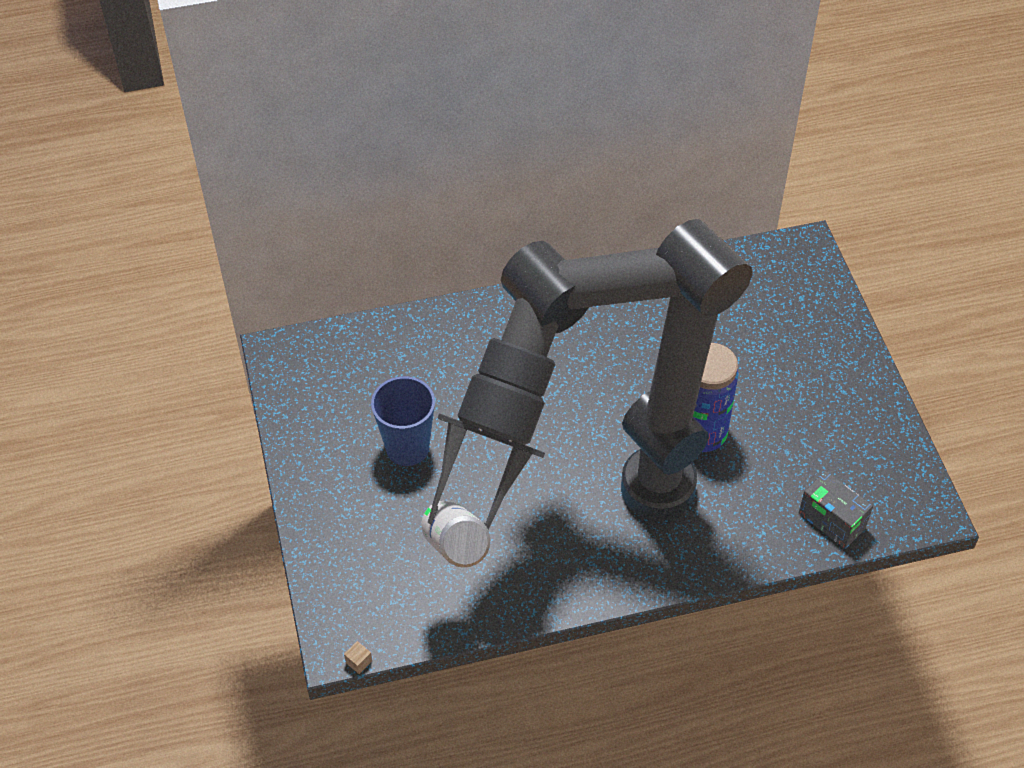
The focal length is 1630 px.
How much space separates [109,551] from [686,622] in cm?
95.8

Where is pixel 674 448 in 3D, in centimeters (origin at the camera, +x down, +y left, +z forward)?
(7.2, -18.1, 181.2)

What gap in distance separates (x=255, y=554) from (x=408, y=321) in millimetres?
743

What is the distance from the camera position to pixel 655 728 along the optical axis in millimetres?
2507

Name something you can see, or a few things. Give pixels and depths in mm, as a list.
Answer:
- cup [404,410]: 1980 mm
- block [358,657]: 1806 mm

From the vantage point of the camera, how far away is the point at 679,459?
6.039ft

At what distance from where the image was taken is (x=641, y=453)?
1882 mm

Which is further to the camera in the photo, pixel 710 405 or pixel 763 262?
pixel 763 262

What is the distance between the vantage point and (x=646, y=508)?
1914 mm

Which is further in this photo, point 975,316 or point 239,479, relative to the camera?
point 975,316

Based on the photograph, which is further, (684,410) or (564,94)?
(564,94)

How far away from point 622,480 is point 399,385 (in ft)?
0.949

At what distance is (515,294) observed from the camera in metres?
1.708

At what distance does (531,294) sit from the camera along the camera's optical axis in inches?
66.43

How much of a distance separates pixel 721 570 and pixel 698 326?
35.5 cm

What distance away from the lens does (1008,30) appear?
3430 millimetres

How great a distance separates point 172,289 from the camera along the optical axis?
302.7cm

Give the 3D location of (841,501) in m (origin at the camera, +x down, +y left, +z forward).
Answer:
(0.136, -0.382, 1.888)
